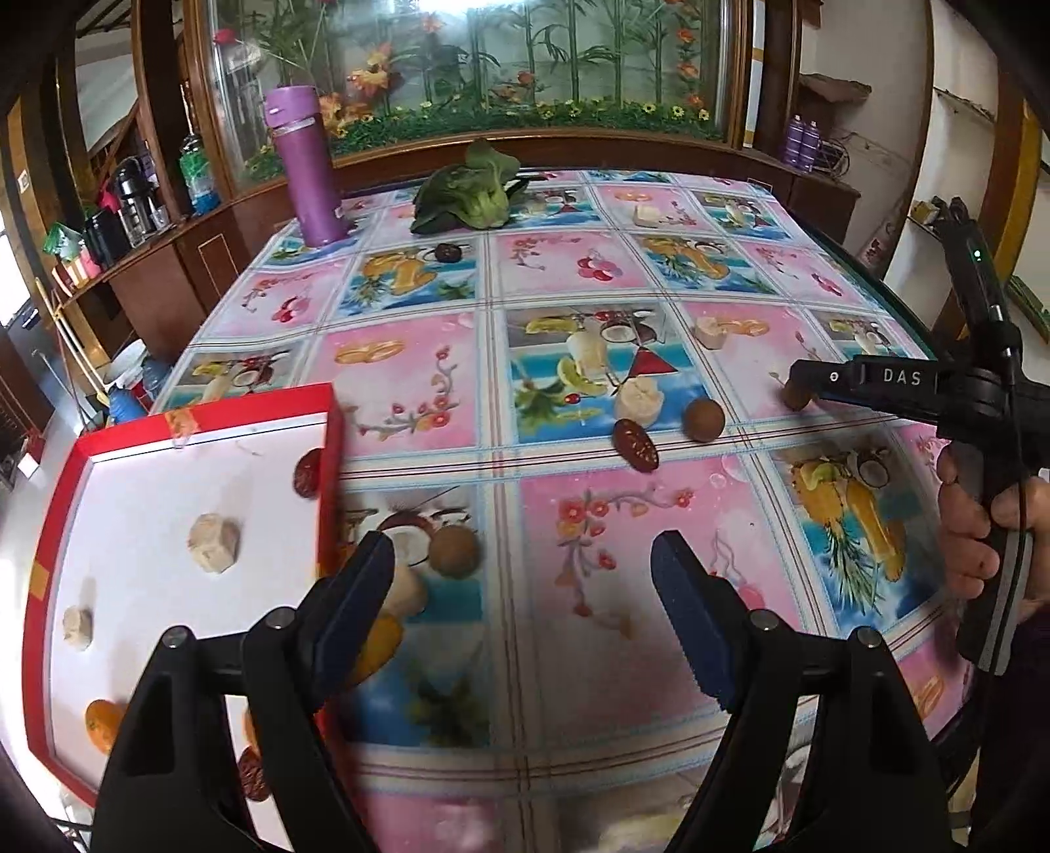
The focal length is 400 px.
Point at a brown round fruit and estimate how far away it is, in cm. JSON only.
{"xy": [453, 552], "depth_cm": 16.1}
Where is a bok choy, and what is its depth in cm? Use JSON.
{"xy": [470, 194], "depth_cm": 36.9}
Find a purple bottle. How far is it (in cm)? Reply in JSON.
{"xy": [306, 171], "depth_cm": 35.4}
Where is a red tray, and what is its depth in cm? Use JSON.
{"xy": [203, 418], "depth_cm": 19.9}
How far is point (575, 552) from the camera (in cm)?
17.6
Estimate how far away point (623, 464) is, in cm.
20.5
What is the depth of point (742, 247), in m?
0.389
